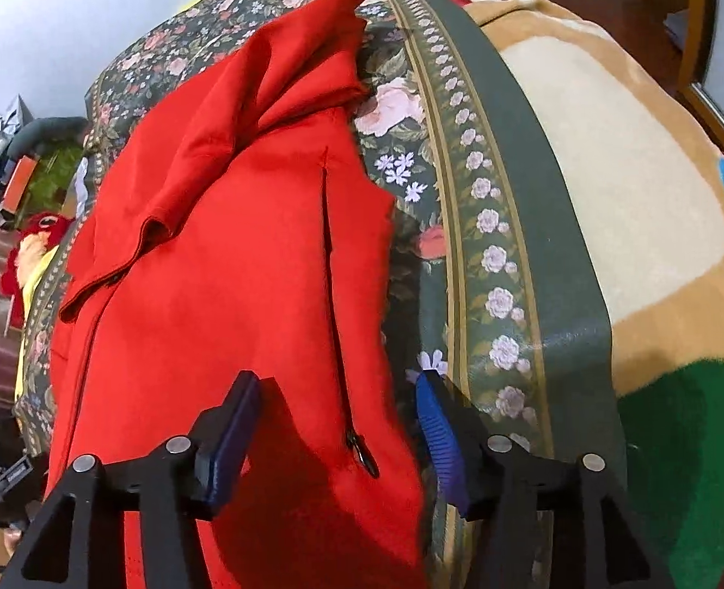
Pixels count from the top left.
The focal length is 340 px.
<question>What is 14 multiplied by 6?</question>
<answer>14 multiplied by 6 is 84.</answer>
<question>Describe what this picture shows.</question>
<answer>A red garment with a zip is spread on a dark floral cloth, with two dark gripper fingers reaching in from the bottom and a cream, tan and green cloth on the right.</answer>
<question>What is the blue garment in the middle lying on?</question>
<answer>The garment is red, not blue, and it is lying on a dark flowered cloth.</answer>
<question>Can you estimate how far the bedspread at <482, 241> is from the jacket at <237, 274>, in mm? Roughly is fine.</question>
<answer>109</answer>
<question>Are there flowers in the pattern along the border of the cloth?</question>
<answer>Yes, a row of small pale flowers runs along the border.</answer>
